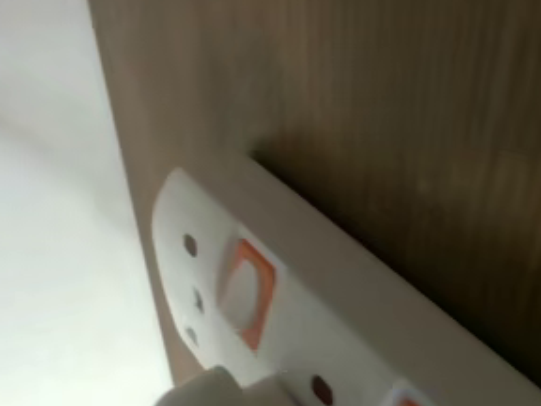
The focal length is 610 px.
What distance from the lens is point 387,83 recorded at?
0.11 m

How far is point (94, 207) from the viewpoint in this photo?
291mm

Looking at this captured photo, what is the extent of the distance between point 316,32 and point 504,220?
0.06 metres

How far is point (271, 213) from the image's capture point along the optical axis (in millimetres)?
138

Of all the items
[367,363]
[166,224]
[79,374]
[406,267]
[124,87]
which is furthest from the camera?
[79,374]

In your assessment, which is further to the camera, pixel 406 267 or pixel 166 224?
pixel 166 224

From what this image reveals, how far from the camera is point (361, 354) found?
0.10 m

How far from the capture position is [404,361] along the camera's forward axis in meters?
0.10

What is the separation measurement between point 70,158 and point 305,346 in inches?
7.37

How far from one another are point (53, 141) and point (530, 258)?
0.22 m

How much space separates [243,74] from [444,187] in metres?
0.07

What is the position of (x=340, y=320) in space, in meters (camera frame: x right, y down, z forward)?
(0.013, 0.021, 0.109)

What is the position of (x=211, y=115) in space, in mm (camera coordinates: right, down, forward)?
(-17, -26, 187)

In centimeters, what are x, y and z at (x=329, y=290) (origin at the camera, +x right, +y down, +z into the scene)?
(1.1, 1.7, 11.5)

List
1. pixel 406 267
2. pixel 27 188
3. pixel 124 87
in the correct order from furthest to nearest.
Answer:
pixel 27 188
pixel 124 87
pixel 406 267

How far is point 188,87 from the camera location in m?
0.19

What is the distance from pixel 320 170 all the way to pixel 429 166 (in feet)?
0.12

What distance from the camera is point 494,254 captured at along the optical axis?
101 millimetres

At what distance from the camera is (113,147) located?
28.3cm

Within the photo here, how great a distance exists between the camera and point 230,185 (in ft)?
0.48

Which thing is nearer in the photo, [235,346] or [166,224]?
[235,346]

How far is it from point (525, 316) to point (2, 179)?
0.23 metres

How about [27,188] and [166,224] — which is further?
[27,188]
